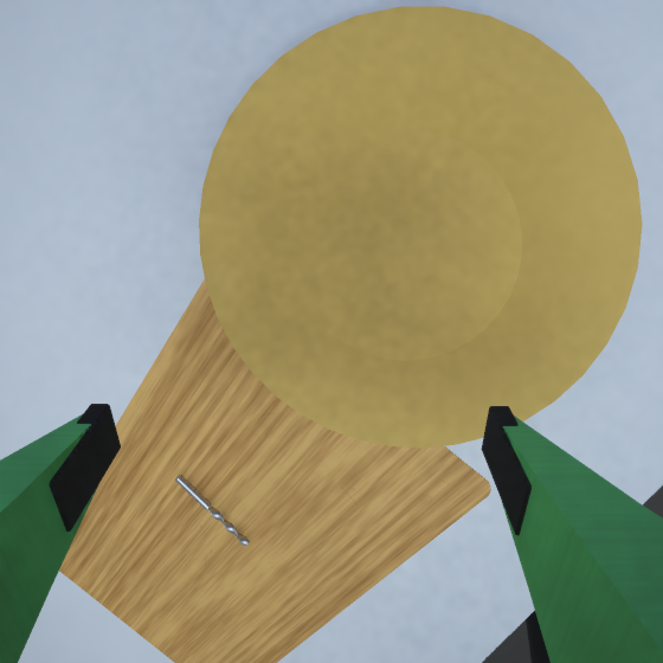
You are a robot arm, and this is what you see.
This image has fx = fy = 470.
Which is more close to camera, the plate located at (x=419, y=225) or the point at (x=373, y=638)?

the plate located at (x=419, y=225)

What is the distance between the camera and the point at (x=226, y=83) in centimeters?

23.5 cm or so.

Give me the range from the camera to the point at (x=169, y=111). Report lengths in centimeters.

Its depth is about 24.7 cm.

From the camera's point of view, is the point at (x=153, y=20) more than 38 cm away?

no

the depth at the point at (x=642, y=295) in centimeters?

Looks like 21.8 cm.

how far apart the plate located at (x=419, y=225) and the point at (x=226, y=83)
Report lengths in centimeters.

The distance is about 12.0 cm.

